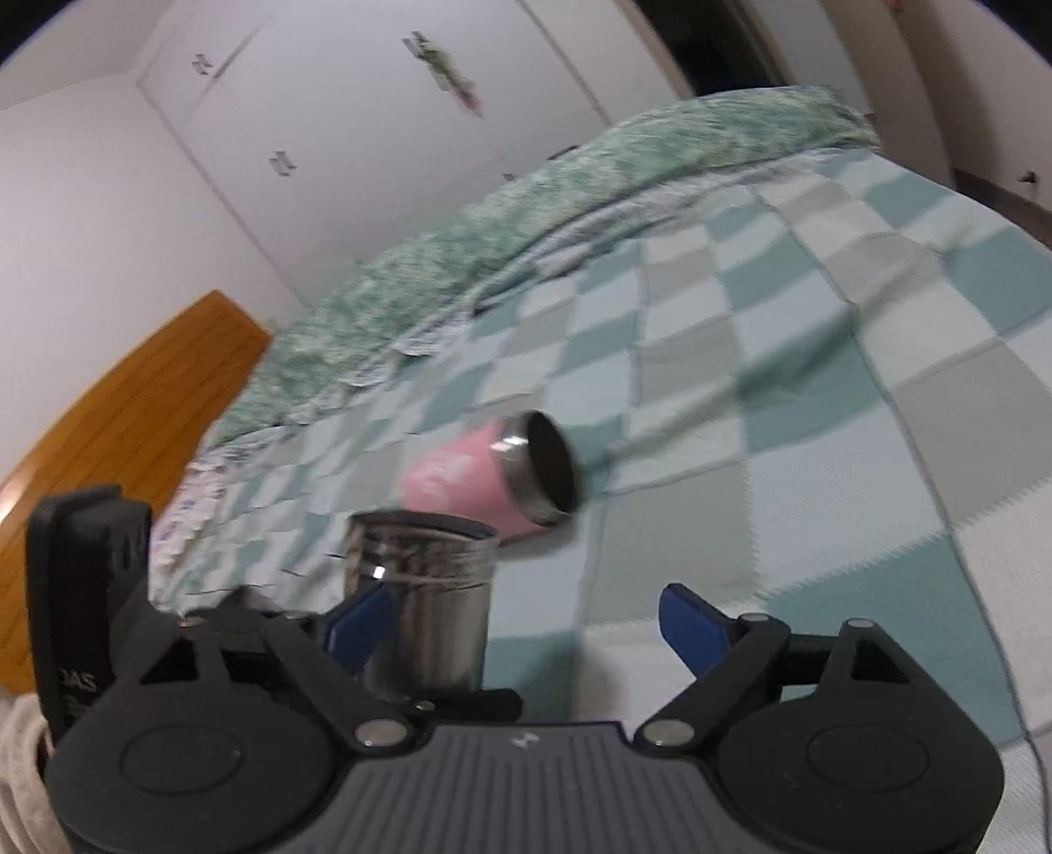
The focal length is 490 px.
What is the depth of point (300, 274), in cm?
212.4
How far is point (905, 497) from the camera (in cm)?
18.3
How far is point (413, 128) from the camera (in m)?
1.57
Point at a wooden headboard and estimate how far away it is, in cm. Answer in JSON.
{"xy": [137, 428], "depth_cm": 127.2}
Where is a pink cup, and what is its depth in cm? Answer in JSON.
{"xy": [509, 475], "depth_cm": 29.4}
